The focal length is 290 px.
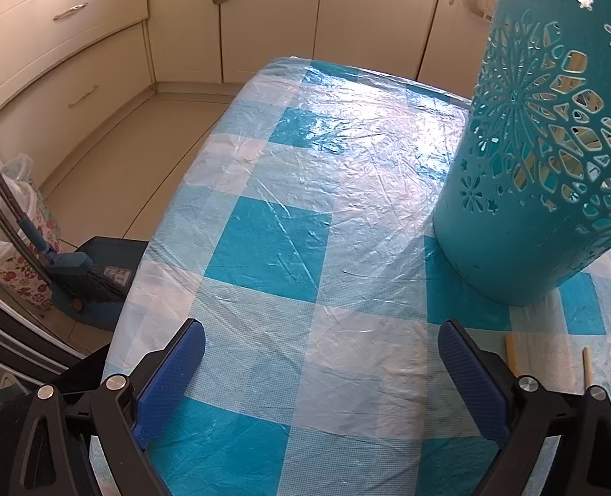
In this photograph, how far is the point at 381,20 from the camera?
0.68 metres

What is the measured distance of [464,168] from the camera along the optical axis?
0.13 m

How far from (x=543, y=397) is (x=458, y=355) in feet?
0.13

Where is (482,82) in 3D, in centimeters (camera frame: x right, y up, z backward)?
(8.0, 7.5, -9.8)

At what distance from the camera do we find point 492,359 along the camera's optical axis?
0.245ft

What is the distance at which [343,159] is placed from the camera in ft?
0.63

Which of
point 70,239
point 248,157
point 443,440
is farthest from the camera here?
point 70,239

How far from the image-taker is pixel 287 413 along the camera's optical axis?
10.1cm

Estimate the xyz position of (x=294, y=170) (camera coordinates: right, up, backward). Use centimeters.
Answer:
(-0.7, 4.9, -18.1)

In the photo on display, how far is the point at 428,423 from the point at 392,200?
129 mm

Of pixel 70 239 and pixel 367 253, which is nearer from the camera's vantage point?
pixel 367 253

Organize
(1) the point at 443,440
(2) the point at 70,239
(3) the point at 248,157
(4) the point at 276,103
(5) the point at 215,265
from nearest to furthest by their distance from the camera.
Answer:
1. (1) the point at 443,440
2. (5) the point at 215,265
3. (3) the point at 248,157
4. (4) the point at 276,103
5. (2) the point at 70,239

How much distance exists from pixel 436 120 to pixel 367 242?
0.18m

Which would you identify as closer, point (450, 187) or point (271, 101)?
point (450, 187)

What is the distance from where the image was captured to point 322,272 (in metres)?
0.14

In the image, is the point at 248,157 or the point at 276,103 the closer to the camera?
the point at 248,157

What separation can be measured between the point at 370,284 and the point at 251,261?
0.06 m

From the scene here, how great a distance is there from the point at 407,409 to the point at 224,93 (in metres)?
1.25

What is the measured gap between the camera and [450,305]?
134mm

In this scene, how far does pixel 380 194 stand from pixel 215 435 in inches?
6.25

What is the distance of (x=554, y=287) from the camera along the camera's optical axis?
115 mm

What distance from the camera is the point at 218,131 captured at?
7.92 inches

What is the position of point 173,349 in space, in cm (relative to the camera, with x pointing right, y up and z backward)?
(-4.6, -3.6, -8.9)
